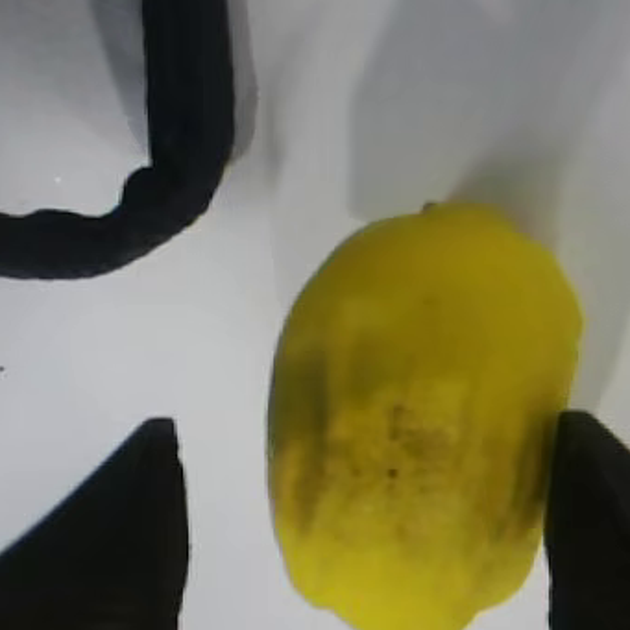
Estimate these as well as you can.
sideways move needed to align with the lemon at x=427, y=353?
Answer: 0.9 cm right
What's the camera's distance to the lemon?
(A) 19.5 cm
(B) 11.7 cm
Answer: B
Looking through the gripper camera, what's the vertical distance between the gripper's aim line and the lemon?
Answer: 1.7 cm up
